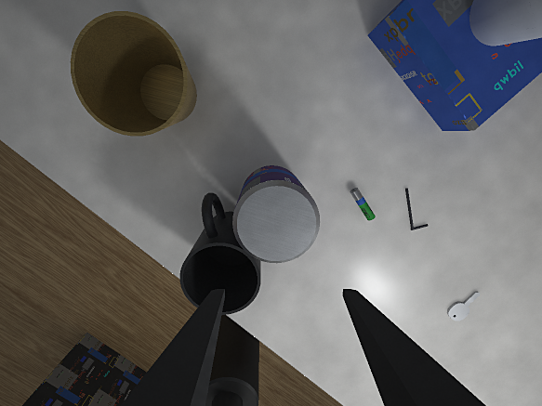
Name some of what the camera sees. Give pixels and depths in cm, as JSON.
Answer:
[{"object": "battery", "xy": [363, 203], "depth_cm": 32.2}, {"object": "box", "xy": [455, 56], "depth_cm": 24.8}, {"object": "cup", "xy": [131, 74], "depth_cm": 26.5}, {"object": "mug", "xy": [219, 262], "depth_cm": 34.2}, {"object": "can", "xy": [275, 216], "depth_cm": 21.7}, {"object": "hex key", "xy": [410, 213], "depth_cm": 33.5}]

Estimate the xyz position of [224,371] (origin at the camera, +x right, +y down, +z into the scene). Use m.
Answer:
(-0.068, 0.245, 0.383)

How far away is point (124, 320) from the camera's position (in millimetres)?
1392

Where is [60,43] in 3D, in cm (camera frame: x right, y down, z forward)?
(-22.4, -17.0, 27.6)

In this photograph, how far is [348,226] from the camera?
13.37 inches

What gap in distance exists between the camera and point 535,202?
0.340 m

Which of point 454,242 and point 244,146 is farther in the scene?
point 454,242

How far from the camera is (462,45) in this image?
0.805ft

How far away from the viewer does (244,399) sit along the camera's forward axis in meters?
0.380

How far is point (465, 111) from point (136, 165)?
35.6 cm

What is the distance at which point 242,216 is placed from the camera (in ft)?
0.710

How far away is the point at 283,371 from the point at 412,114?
5.278ft

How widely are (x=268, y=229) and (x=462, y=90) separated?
0.228 meters

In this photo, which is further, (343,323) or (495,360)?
(495,360)

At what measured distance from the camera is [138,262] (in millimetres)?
1310

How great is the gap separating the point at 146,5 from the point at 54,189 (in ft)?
4.225

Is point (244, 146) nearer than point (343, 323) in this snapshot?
Yes

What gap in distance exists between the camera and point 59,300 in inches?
53.12
